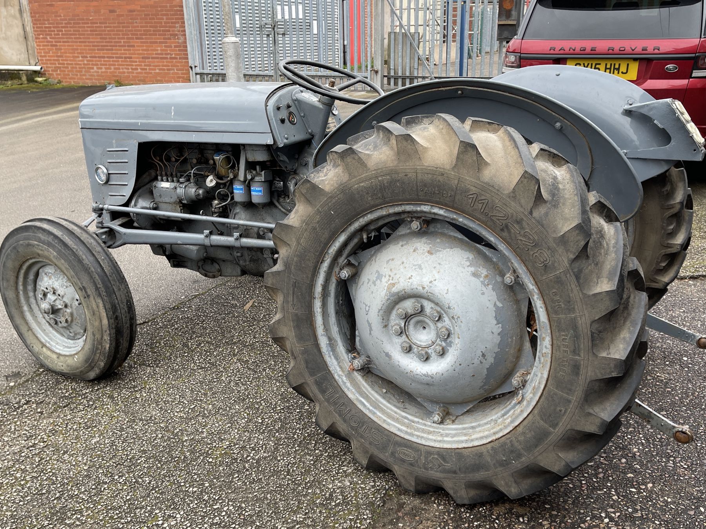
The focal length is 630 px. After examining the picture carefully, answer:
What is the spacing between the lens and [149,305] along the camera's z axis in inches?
156

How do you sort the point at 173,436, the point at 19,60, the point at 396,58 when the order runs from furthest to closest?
the point at 19,60 → the point at 396,58 → the point at 173,436

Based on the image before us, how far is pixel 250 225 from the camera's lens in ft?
9.77

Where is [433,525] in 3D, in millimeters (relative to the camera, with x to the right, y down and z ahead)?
(267, 862, 2061)

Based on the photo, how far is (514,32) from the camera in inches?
530

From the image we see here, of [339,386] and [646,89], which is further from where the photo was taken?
[646,89]

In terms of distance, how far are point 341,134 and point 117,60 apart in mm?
11978

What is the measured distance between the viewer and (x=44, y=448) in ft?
8.42

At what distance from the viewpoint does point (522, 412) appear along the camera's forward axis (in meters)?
1.91

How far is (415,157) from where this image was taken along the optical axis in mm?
1901

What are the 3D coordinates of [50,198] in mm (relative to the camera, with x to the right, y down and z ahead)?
(-3032, -662, 6289)

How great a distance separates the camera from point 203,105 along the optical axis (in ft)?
9.69

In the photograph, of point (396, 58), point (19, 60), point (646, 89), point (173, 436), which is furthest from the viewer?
point (19, 60)

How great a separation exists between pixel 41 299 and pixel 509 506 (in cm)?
243

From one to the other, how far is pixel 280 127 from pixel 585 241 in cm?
159

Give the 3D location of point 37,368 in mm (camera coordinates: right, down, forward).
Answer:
(-1627, 534, 3233)

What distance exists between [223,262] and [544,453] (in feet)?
6.80

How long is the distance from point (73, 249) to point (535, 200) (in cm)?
211

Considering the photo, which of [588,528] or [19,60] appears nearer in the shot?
[588,528]

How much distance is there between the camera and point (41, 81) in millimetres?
13708

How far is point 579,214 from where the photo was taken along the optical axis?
1714mm

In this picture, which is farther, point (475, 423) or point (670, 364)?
point (670, 364)

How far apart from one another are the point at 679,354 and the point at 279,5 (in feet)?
29.6
